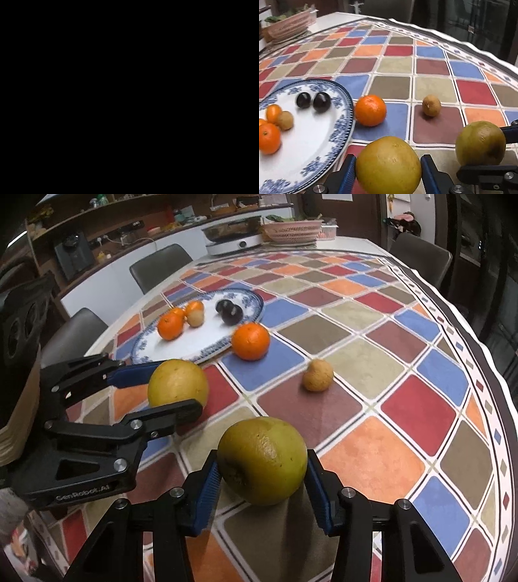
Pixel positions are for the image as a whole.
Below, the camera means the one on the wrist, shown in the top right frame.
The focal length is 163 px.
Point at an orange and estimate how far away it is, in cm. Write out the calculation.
Location: (370, 110)
Edge pixels: (355, 110), (387, 110)
Size in the image = 387 - 355 = 32 px
True size ≈ 3.9 cm
Distance from the camera = focal length * true size / size in the image = 163 * 3.9 / 32 = 19.9 cm
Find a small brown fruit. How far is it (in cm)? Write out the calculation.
Location: (432, 106)
Edge pixels: (431, 94), (431, 118)
Size in the image = 118 - 94 = 24 px
True size ≈ 3.1 cm
Distance from the camera = focal length * true size / size in the image = 163 * 3.1 / 24 = 21.1 cm
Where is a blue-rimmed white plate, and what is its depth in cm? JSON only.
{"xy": [305, 149], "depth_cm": 18.3}
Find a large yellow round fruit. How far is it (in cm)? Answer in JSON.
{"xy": [388, 170], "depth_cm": 10.0}
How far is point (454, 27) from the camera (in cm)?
119.4
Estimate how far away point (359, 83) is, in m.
0.277
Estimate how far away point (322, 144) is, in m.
0.186
